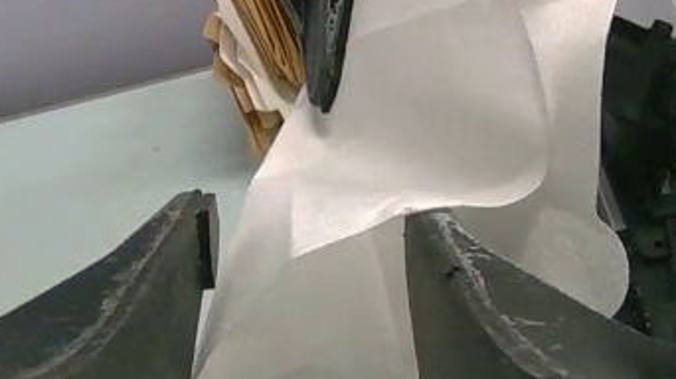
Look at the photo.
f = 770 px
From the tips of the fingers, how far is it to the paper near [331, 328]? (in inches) 1.0 inches in a straight line.
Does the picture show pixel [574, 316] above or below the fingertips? In the picture, pixel [574, 316] is below the fingertips.
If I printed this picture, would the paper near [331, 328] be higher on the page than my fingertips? No.
